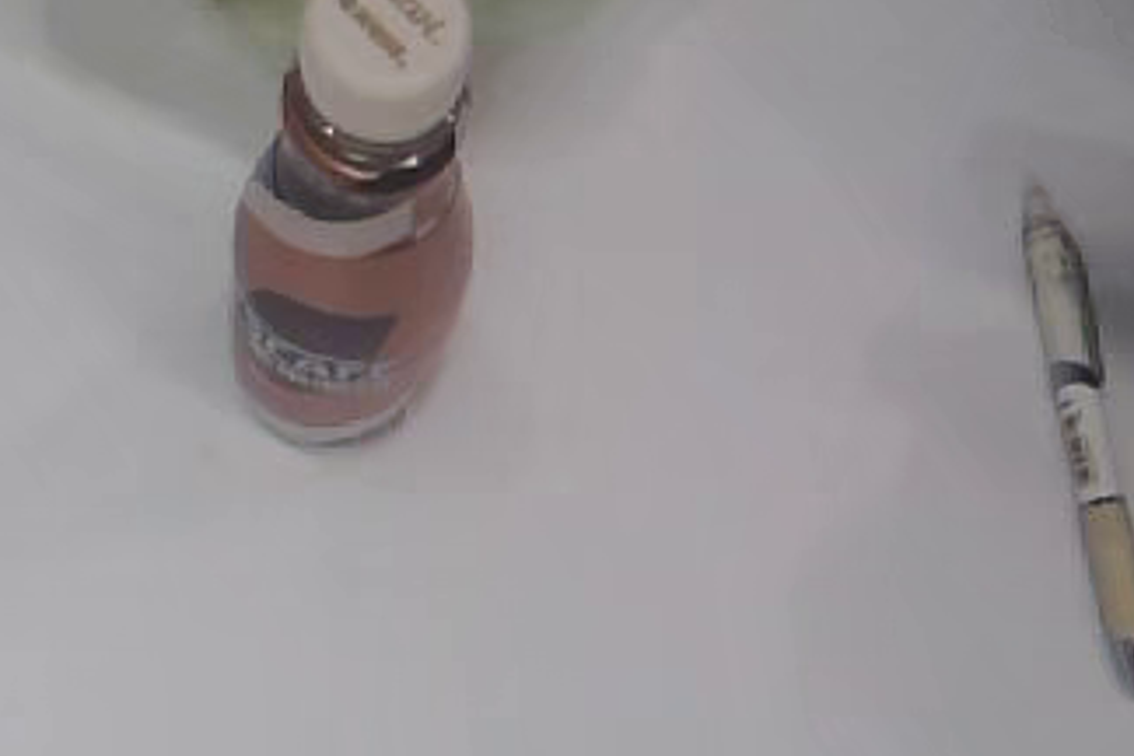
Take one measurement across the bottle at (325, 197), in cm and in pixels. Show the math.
Physical size ~ 5.1 cm
Edges: (239, 197), (467, 197)
Apparent size = 467 - 239 = 228 px
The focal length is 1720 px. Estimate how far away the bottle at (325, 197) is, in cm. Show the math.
Depth = focal length * physical size / apparent size = 1720 * 5.1 / 228 = 38.5 cm
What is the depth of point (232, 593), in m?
0.461
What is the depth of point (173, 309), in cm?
47.8
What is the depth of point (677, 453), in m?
0.479
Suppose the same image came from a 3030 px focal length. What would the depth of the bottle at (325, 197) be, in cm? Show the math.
Depth = focal length * physical size / apparent size = 3030 * 5.1 / 228 = 67.8 cm
